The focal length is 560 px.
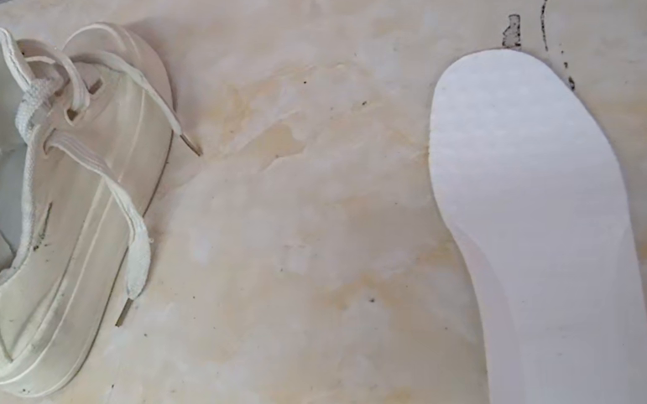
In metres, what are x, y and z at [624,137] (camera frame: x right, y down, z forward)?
(0.140, -0.026, 0.321)

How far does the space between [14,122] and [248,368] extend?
0.599 feet

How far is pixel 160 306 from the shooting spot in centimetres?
33.2

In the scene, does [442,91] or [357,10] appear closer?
[442,91]

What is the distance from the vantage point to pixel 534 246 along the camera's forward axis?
0.991 ft

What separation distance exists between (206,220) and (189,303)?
0.176ft

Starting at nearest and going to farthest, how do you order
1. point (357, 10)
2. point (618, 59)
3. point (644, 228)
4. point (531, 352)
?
point (531, 352) → point (644, 228) → point (618, 59) → point (357, 10)

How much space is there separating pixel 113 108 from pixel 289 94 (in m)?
0.115

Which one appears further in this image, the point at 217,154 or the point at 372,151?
the point at 217,154

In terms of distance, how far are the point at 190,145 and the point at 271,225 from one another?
86 mm

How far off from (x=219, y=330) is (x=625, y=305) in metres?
0.194

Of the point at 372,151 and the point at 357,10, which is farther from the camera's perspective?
the point at 357,10

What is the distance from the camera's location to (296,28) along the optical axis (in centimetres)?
41.5

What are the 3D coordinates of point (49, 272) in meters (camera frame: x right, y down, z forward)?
(-0.155, 0.036, 0.292)

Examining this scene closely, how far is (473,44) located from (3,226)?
0.301 m

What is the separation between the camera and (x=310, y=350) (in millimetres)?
299

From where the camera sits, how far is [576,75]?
13.58 inches

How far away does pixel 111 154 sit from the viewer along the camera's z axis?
33.7 cm

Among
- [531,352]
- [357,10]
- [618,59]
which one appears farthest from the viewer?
[357,10]

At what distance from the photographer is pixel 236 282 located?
329 mm

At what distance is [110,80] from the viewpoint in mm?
355

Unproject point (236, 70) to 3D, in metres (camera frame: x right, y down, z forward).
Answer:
(-0.066, -0.084, 0.411)

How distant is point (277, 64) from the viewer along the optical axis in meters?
0.403
